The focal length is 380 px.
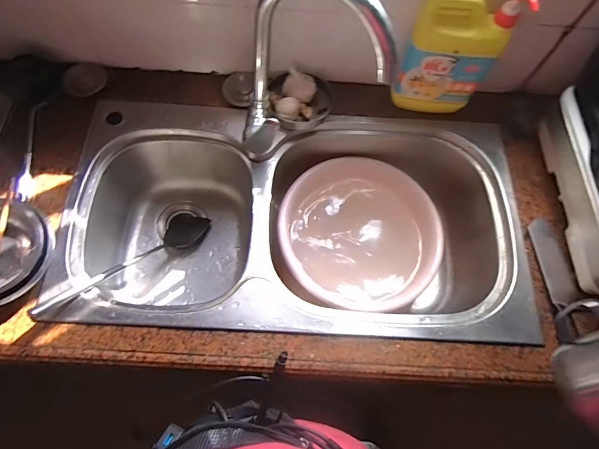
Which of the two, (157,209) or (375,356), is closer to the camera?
(375,356)

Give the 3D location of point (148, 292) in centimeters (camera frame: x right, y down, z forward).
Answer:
(-30.2, 13.5, 74.3)

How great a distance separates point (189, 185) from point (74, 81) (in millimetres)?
280

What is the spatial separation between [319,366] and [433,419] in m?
0.804

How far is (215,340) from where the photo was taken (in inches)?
22.11

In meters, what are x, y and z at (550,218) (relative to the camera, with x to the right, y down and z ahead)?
(0.433, -0.010, 0.675)

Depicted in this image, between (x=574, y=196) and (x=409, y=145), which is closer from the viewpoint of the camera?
(x=574, y=196)

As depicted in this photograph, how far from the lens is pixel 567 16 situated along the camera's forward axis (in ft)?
2.071

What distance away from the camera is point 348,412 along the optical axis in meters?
1.194

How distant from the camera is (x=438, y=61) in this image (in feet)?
2.092

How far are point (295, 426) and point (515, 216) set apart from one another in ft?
1.669

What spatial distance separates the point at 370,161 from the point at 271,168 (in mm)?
228

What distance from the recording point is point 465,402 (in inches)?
44.69

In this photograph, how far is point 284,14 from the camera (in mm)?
746

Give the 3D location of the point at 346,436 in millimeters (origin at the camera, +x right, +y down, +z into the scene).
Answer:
(60, 275, 494)

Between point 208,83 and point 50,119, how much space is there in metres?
0.295

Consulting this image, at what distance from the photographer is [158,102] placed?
2.282 feet

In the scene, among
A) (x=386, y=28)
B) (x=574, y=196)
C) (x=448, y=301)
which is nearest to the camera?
(x=386, y=28)

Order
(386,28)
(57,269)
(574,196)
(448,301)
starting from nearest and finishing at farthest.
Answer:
(386,28) < (57,269) < (574,196) < (448,301)

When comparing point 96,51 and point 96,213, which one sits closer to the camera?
point 96,213

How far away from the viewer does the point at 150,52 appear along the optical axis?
871 millimetres

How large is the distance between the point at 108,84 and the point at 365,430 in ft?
3.849

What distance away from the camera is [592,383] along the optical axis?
436mm
